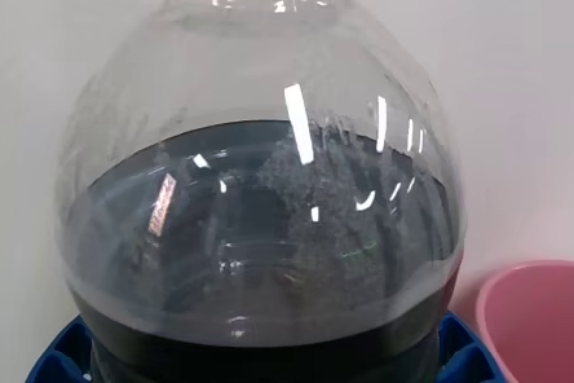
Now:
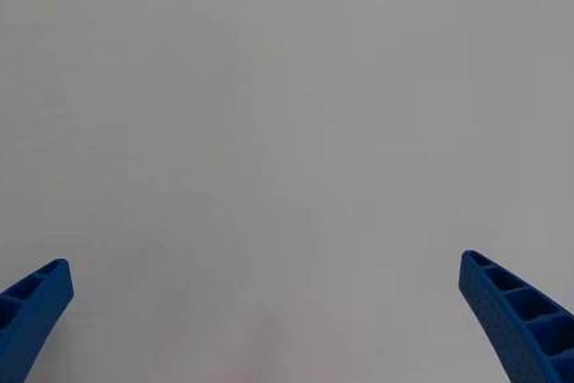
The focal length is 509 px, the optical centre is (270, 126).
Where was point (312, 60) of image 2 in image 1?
out of view
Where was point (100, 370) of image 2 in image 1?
[517, 212]
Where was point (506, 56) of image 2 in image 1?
out of view
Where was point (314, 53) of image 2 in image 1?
out of view
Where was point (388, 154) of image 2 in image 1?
out of view
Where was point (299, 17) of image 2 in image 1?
out of view
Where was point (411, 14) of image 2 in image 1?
out of view
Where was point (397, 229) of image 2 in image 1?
out of view
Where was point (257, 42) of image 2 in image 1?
out of view
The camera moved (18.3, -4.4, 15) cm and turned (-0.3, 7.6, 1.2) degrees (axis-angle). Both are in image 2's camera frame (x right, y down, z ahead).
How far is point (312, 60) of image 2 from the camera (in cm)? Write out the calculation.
Match in image 1: out of view, so can't triangulate
Estimated depth: about 21.4 cm
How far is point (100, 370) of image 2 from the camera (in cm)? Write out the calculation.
Match in image 1: (517, 212)
Lens distortion: small
Without the rotation = (517, 212) rotated by (0.3, -7.6, -1.2) degrees = (440, 201)
Disparity in x = 440 - 100 = 340 px
Pixels from centre = 440 - 270 = 170 px
Depth = (focal length * move right - pixels from centre * move ahead) / disparity = (509 * 18.3 - 170 * 15) / 340 = (9314.7 - 2550) / 340 = 6764.7 / 340 = 19.9 cm
